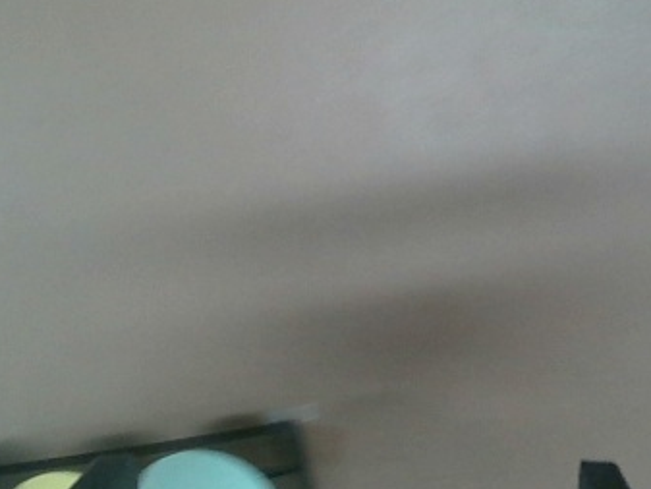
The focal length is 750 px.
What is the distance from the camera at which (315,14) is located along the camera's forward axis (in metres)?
0.42

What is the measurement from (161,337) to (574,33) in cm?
30.5

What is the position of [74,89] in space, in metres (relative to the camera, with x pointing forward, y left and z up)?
(0.458, 0.147, 0.092)

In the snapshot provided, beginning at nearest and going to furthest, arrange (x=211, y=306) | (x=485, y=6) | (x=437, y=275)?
1. (x=485, y=6)
2. (x=437, y=275)
3. (x=211, y=306)

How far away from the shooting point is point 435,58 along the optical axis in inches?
16.42

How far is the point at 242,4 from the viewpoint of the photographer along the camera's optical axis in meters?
0.43

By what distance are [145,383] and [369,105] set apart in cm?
22.1

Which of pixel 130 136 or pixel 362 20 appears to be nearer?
pixel 362 20

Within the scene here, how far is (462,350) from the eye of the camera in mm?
444

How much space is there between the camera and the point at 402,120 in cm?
42.7

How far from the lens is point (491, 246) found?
0.43 meters

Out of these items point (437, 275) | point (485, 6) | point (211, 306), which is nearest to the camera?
point (485, 6)

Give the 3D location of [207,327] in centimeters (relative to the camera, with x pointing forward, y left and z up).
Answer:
(47.0, 7.0, -5.0)

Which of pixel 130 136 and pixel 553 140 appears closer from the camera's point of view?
pixel 553 140

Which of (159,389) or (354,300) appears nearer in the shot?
(354,300)

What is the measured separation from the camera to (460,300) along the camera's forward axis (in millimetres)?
439

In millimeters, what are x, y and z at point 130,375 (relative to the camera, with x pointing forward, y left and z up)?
(484, 119, -81)

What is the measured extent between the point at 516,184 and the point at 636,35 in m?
0.11

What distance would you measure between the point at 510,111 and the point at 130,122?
224mm

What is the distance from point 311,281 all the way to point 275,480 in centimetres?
12.8

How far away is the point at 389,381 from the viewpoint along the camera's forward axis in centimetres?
45.5

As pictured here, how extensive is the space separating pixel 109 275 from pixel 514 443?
267mm

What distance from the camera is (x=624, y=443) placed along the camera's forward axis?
43.6 cm
